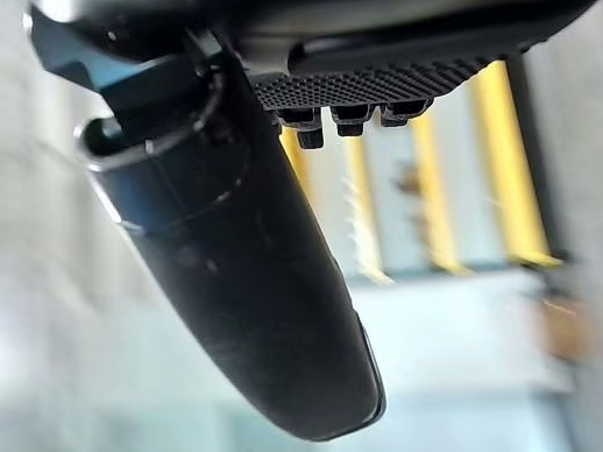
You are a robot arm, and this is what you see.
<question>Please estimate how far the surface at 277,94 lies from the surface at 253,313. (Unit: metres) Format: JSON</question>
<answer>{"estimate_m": 0.04}</answer>
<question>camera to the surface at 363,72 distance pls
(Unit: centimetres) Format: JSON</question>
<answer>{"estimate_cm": 7}</answer>
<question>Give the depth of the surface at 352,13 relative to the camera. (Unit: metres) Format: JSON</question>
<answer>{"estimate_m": 0.05}</answer>
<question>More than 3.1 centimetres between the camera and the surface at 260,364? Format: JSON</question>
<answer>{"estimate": true}</answer>
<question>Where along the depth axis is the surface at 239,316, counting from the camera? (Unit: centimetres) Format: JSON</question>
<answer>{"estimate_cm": 6}</answer>
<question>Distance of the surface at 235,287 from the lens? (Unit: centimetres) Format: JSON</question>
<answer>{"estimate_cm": 6}</answer>
